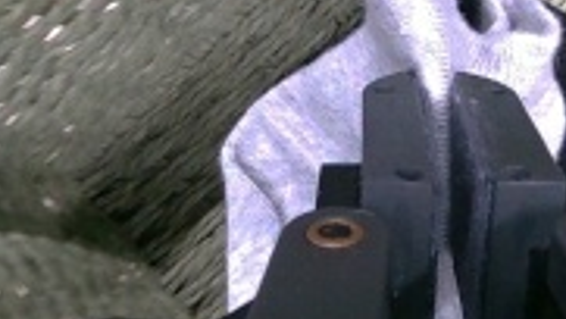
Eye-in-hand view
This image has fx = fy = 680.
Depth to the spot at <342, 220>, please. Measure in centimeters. About 8.0 cm.
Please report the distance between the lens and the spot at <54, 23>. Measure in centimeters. About 16.0 cm.
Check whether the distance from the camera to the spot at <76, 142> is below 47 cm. Yes.
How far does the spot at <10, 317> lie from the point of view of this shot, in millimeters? About 155 mm.
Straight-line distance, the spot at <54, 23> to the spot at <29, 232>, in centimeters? About 5.8 cm.
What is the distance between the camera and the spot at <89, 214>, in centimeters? About 22.6 cm.
